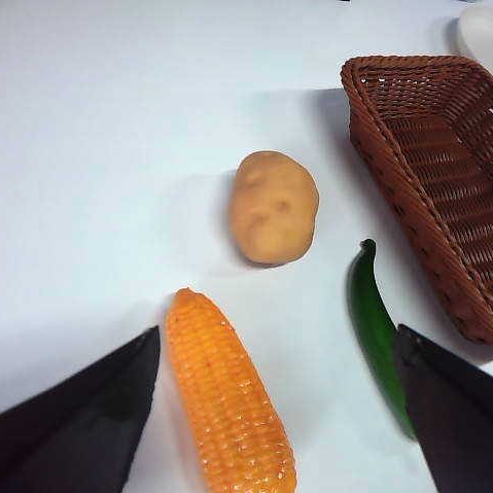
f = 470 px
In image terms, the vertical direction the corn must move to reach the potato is up.
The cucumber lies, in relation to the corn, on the right side of it in the image.
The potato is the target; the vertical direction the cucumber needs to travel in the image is up.
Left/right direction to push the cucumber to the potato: left.
